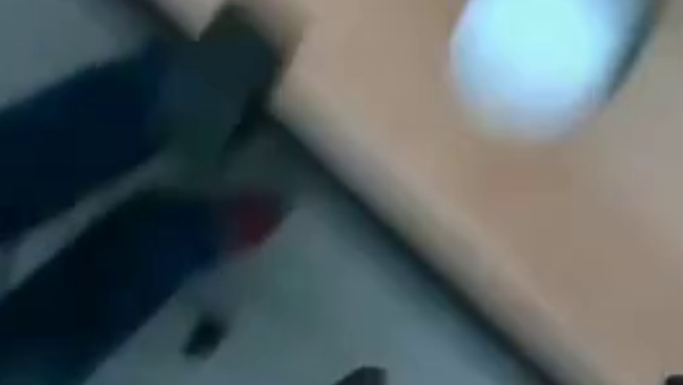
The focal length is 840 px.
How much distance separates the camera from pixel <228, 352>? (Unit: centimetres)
144.5cm
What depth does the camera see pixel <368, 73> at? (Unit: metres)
0.253m
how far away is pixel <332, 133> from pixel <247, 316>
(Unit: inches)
45.9in
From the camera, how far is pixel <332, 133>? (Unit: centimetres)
26.4cm
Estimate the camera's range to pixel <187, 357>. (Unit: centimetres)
147.9cm
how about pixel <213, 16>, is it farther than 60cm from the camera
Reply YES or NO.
NO
